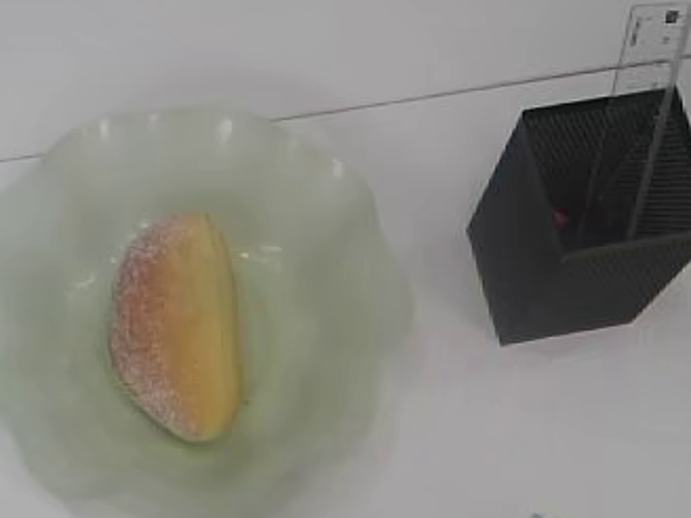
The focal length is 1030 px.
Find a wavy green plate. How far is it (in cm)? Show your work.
Position in the image: (327, 300)
Edges: (20, 443), (354, 176)
Size in pixels = √((354 - 20)² + (443 - 176)²) = 428 px
Real size ≈ 21.4 cm
Depth = focal length · real size / size in pixels = 1030 · 21.4 / 428 = 51.5 cm
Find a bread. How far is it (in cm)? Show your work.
Position in the image: (171, 325)
Edges: (166, 219), (180, 436)
Size in pixels = √((180 - 166)² + (436 - 219)²) = 217 px
Real size ≈ 10.7 cm
Depth = focal length · real size / size in pixels = 1030 · 10.7 / 217 = 50.8 cm
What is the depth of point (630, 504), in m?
0.516
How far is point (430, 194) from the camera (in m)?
0.578
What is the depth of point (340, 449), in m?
0.482
